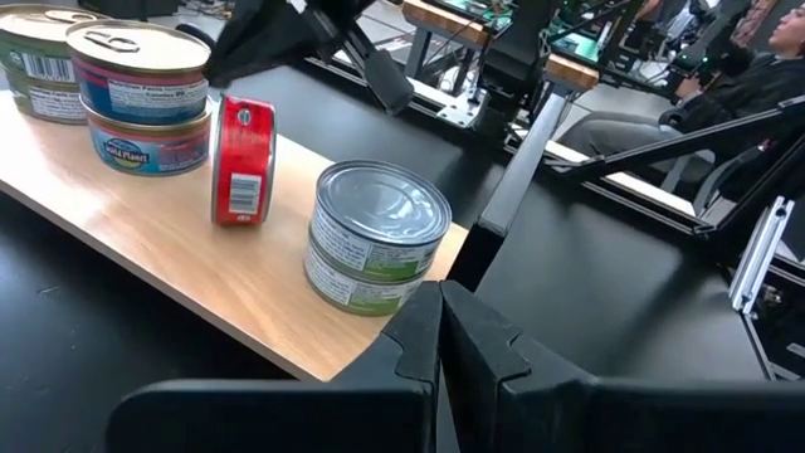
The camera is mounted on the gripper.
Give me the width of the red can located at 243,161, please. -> approximately 3.4 cm
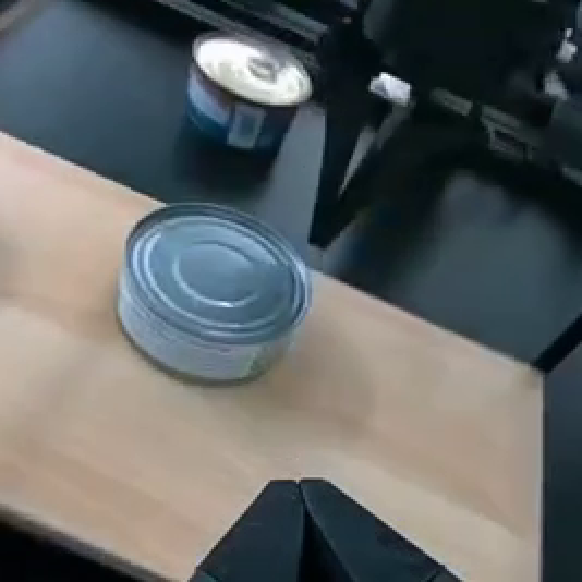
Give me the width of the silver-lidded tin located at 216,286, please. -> approximately 8.5 cm
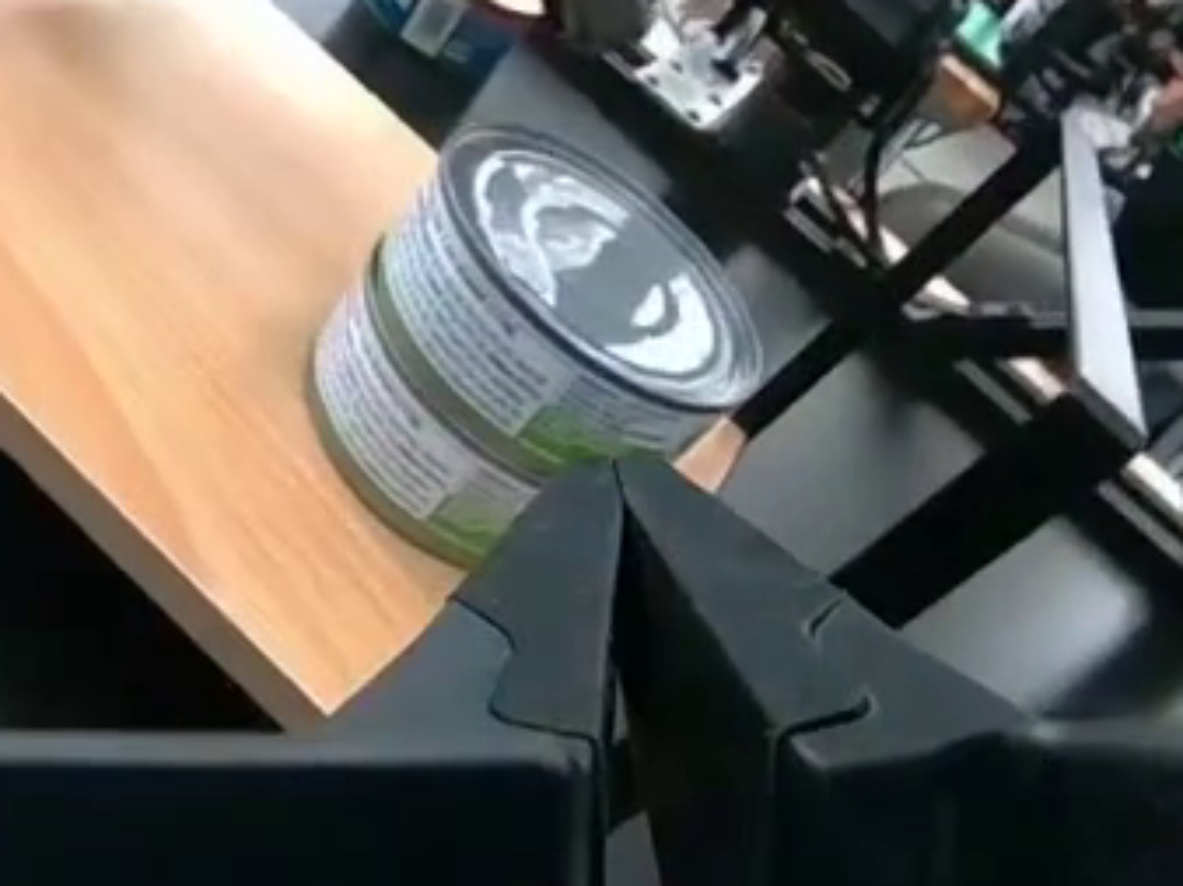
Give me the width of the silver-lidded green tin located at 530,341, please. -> approximately 7.6 cm
